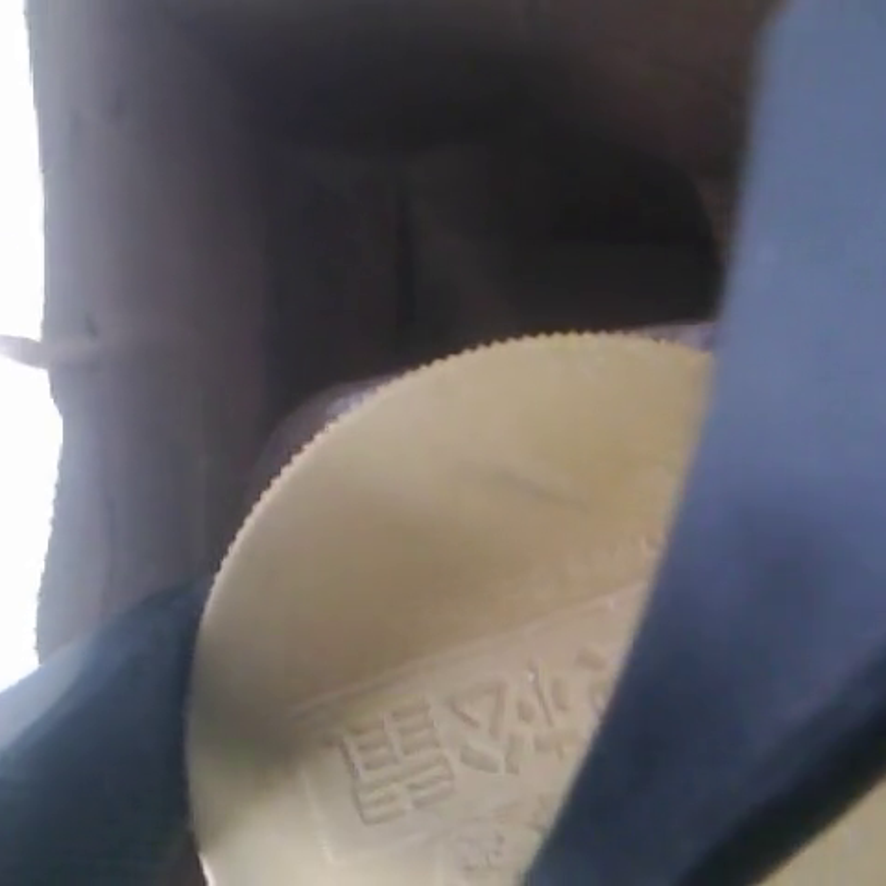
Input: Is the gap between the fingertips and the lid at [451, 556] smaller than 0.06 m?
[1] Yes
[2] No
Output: [1]
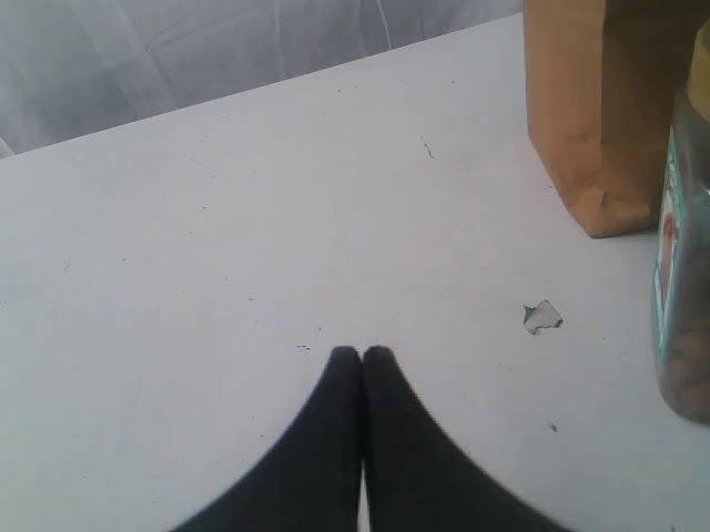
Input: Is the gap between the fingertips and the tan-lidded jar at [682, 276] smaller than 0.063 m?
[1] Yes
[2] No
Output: [2]
